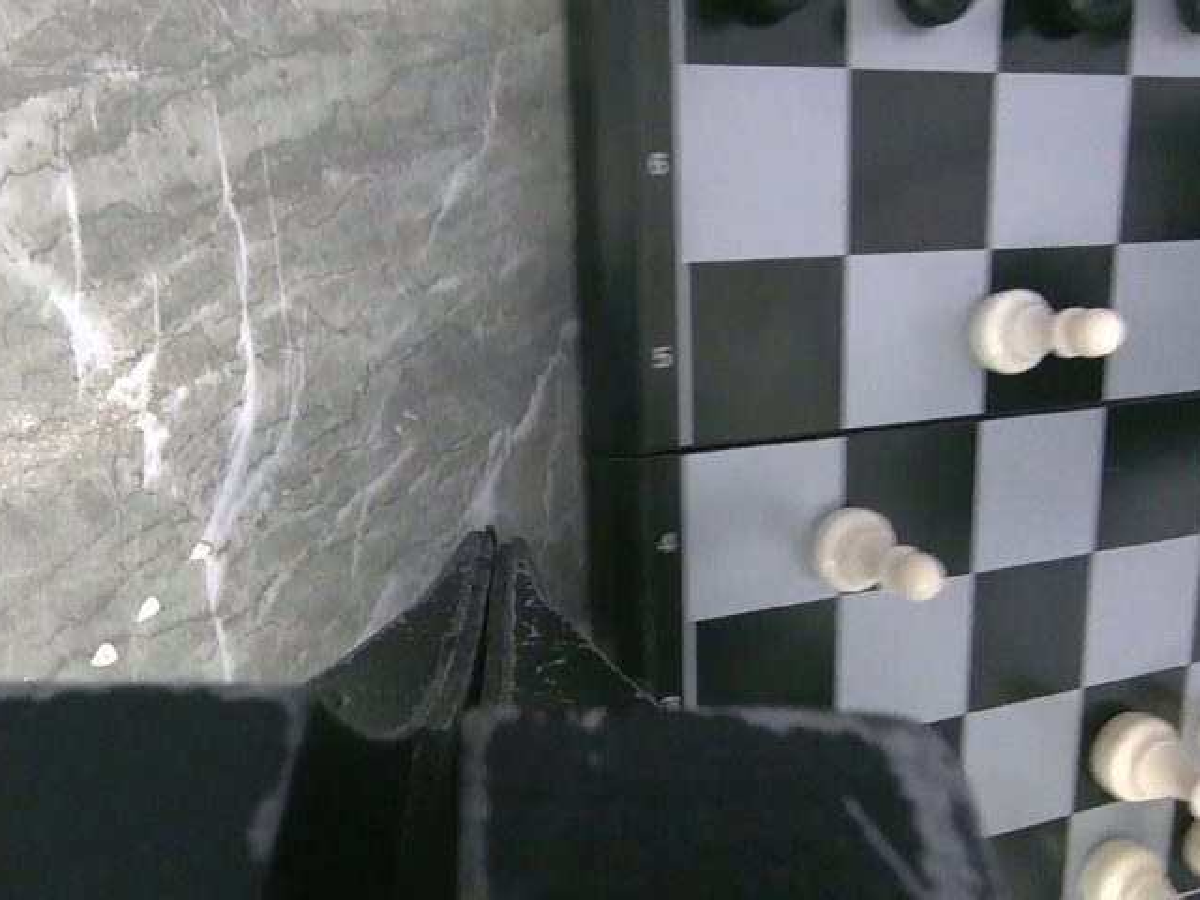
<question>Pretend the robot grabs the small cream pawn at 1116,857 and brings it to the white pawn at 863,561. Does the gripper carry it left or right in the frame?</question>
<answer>Left.</answer>
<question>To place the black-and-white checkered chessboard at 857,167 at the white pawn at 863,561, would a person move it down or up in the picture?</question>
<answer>Down.</answer>
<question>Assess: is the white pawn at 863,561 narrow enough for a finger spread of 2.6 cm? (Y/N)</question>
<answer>Y.</answer>
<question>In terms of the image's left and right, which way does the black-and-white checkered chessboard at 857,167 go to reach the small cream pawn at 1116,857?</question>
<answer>Right.</answer>
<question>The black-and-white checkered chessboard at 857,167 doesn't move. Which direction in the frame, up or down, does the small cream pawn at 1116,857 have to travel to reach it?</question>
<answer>Up.</answer>
